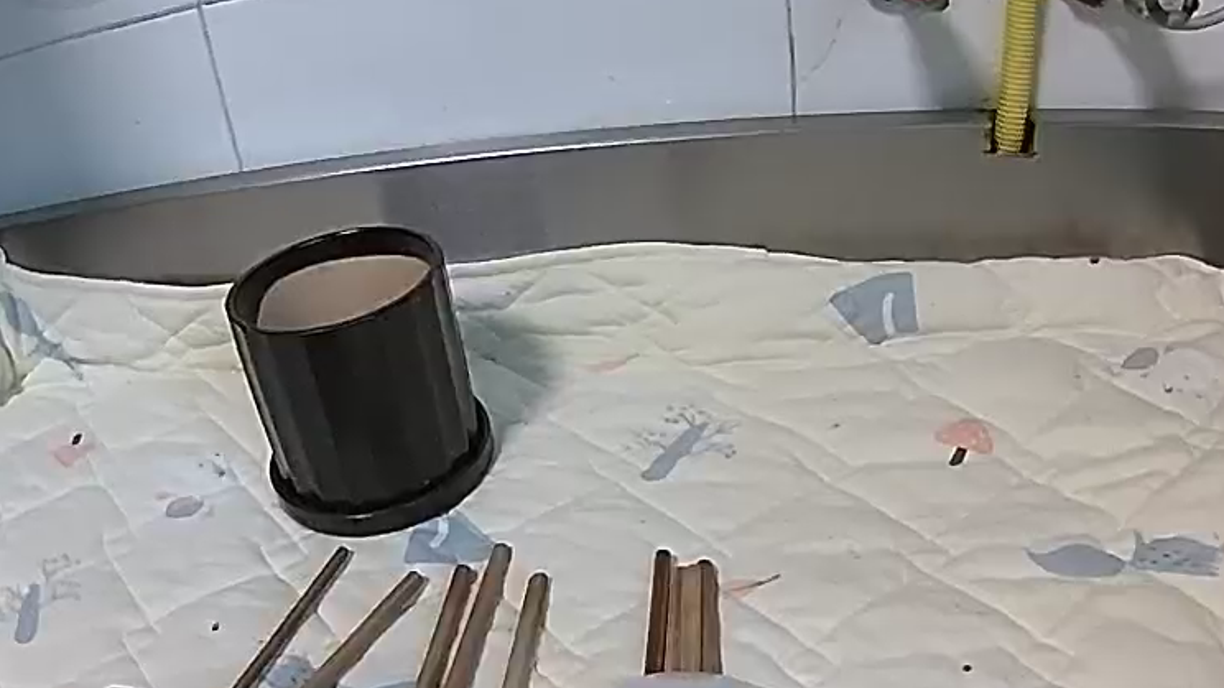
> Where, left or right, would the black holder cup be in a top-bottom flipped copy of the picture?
left
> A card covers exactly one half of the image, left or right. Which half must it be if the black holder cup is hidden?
left
